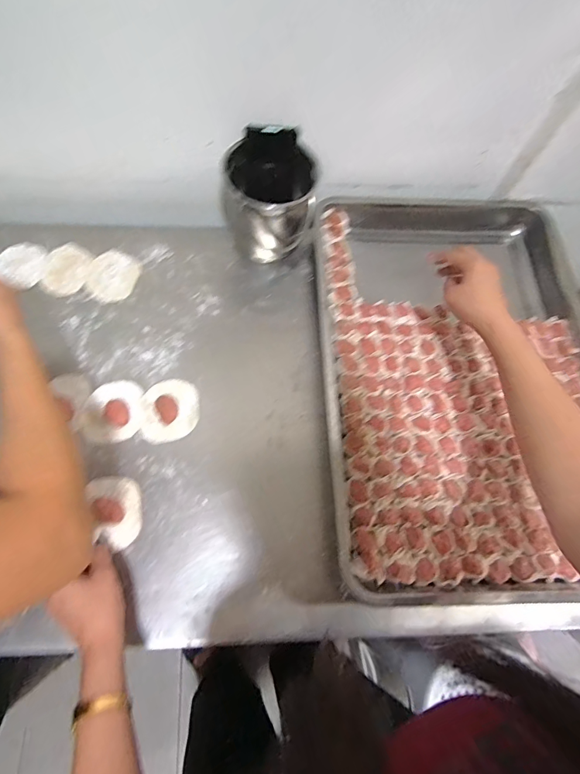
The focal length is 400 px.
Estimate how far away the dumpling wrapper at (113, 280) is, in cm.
63.5
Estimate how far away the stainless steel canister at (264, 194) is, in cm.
61.6
